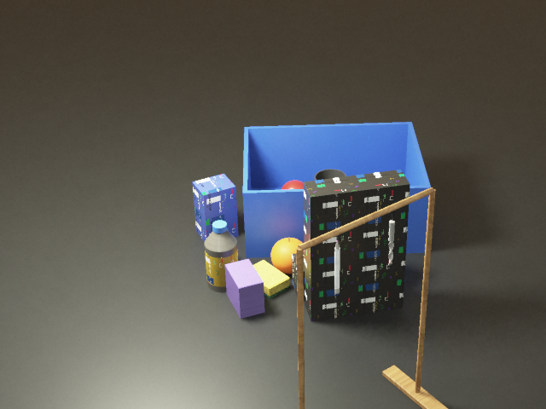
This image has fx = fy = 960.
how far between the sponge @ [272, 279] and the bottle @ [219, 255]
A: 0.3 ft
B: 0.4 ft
B
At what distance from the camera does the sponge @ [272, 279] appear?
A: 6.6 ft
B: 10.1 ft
A
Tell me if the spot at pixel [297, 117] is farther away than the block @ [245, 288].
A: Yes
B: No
A
